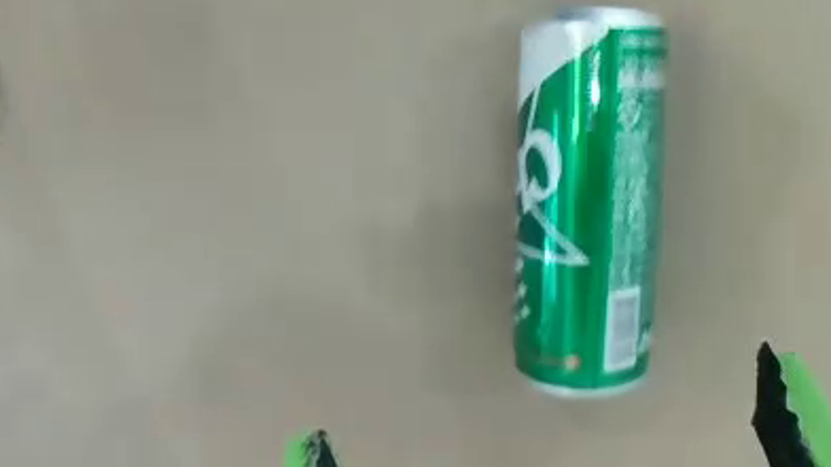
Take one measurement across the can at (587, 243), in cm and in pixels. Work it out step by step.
Actual size ≈ 12.0 cm
Edge pixels: (583, 394), (594, 10)
Size in pixels = sqrt((594 - 583)^2 + (394 - 10)^2) = 384 px
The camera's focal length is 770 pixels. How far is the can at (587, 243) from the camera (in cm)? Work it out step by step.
Depth = focal length * actual size / size in pixels = 770 * 12.0 / 384 = 24.1 cm
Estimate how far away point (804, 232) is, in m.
0.29
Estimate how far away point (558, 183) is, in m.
0.23
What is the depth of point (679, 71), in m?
0.27
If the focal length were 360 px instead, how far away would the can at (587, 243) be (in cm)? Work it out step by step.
Depth = focal length * actual size / size in pixels = 360 * 12.0 / 384 = 11.2 cm
